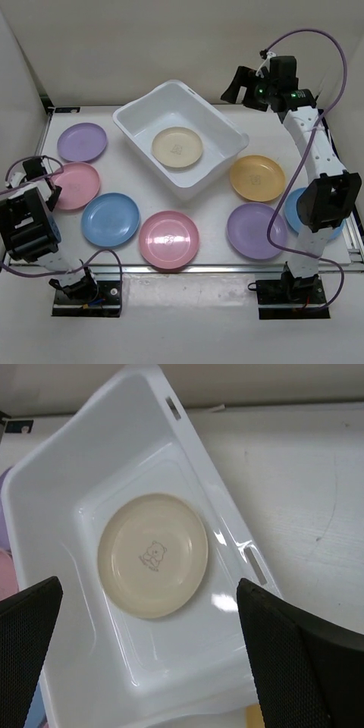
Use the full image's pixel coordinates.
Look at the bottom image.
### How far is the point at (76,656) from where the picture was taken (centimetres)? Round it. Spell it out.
forty-two centimetres

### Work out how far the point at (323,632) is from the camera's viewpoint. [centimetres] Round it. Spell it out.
eight centimetres

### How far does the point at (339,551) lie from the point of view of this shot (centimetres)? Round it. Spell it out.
thirty-eight centimetres

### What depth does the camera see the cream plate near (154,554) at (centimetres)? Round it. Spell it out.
forty-nine centimetres

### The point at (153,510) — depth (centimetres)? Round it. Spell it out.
fifty centimetres

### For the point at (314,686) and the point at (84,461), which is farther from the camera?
the point at (84,461)

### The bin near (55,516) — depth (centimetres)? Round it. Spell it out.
fifty-three centimetres

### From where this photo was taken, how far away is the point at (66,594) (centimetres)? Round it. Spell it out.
forty-six centimetres

